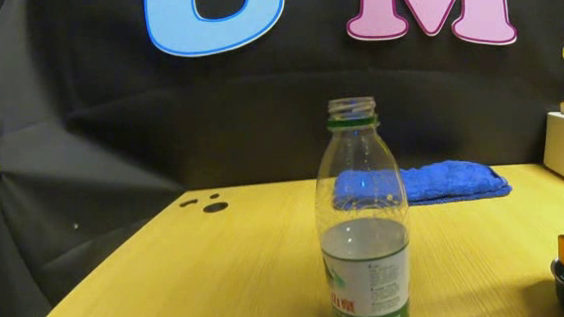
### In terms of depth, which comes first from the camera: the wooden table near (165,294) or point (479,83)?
wooden table near (165,294)

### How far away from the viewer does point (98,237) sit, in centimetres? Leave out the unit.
71.5

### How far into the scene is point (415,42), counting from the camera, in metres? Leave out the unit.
0.539

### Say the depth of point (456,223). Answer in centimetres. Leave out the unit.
40.5

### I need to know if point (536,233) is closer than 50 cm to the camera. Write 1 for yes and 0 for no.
1

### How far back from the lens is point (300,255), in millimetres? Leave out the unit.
400

